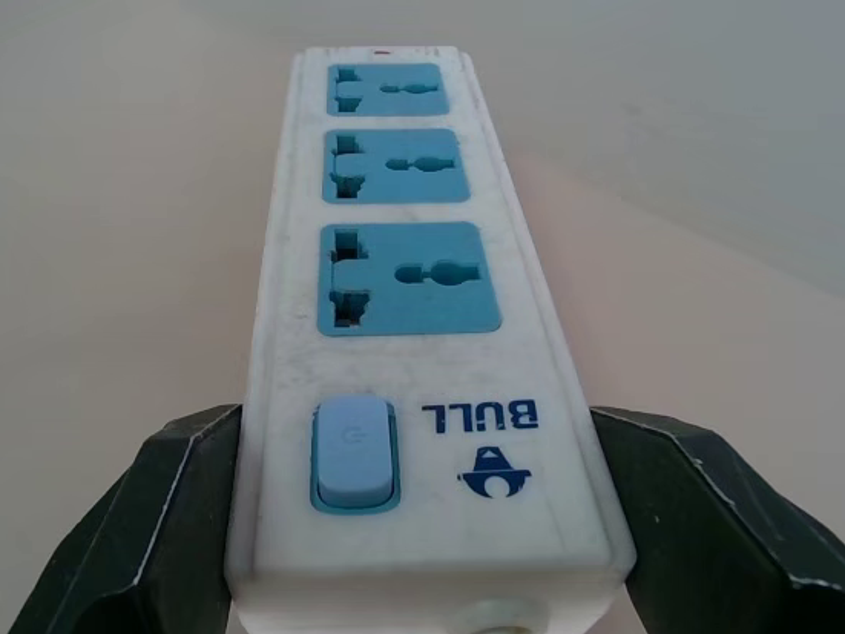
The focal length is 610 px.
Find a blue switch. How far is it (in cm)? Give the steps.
Position in the image: (353, 452)
Opposite edges: (355, 395), (355, 511)
Span in pixels = 511 − 395 = 116 px
Real span ≈ 1.7 cm
Depth = focal length × real span ÷ span in pixels = 610 × 1.7 ÷ 116 = 8.9 cm
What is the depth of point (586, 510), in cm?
8.1
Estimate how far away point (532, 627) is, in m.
0.080
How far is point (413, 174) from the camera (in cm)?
13.5
